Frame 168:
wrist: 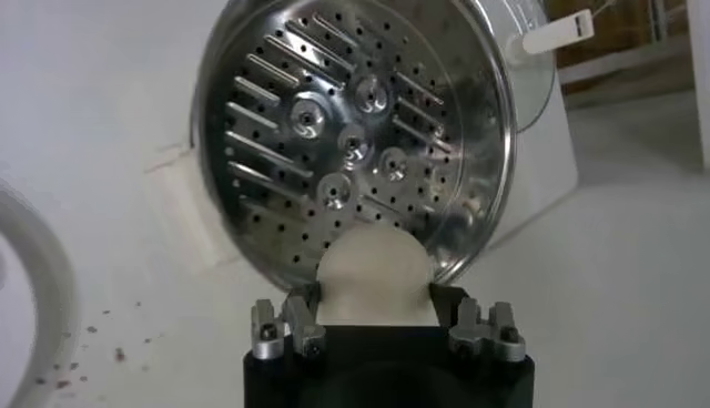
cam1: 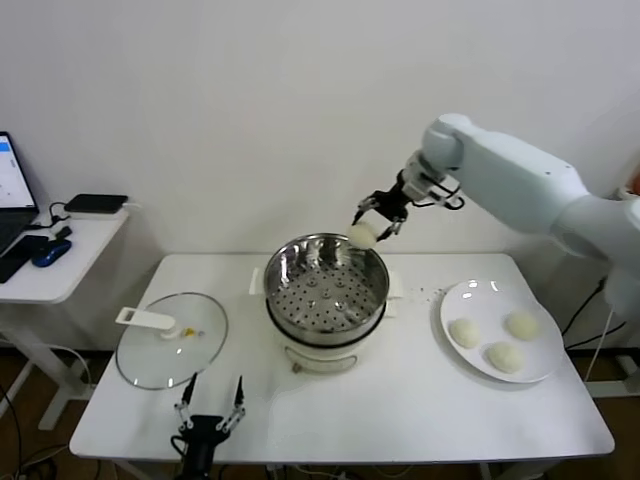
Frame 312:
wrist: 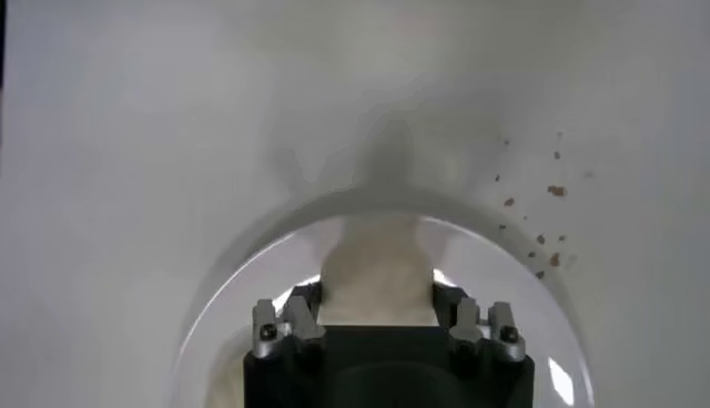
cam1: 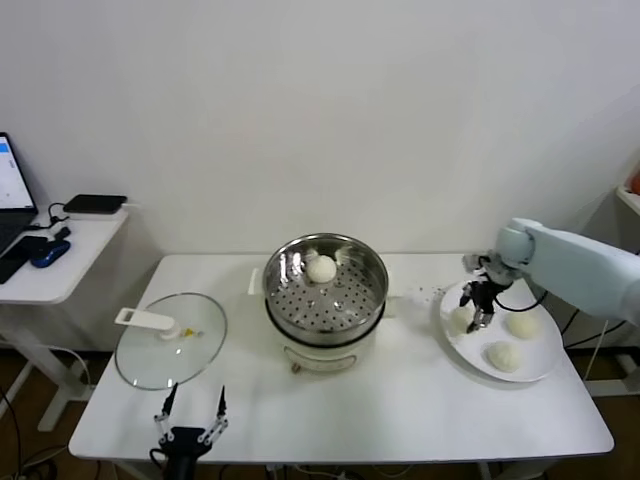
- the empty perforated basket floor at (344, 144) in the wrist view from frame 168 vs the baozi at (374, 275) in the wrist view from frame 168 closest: the baozi
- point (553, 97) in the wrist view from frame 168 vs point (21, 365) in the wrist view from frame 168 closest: point (21, 365) in the wrist view from frame 168
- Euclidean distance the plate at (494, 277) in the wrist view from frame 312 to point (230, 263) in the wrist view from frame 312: 8.0 in
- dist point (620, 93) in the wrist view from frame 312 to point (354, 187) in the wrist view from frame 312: 9.3 in
